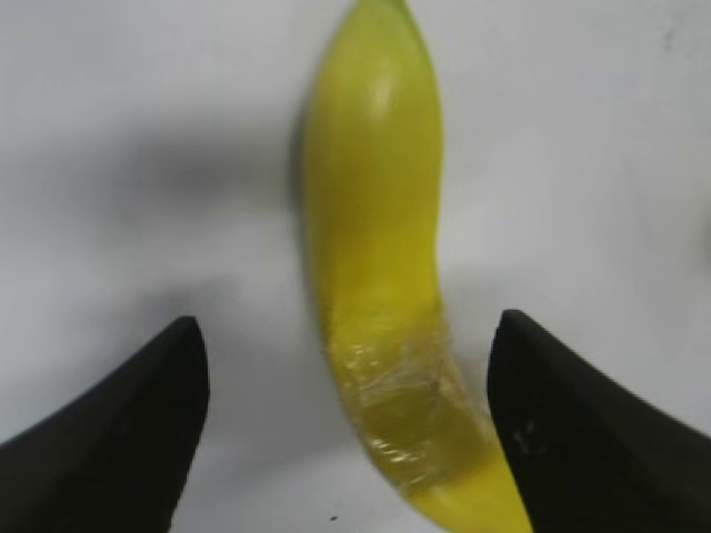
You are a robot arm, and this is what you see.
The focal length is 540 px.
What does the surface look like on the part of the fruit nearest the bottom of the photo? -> It looks shiny and uneven, with small bright highlights.
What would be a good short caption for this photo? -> Gripper reaching for a banana
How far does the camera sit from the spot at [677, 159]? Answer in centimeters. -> 15.8 cm.
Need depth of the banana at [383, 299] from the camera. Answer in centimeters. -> 13.4 cm.
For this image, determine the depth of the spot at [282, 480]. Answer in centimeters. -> 17.6 cm.
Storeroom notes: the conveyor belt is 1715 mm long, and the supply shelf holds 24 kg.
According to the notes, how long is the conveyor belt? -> 1715 mm
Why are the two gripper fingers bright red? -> They aren't red; the gripper fingers are dark, nearly black.
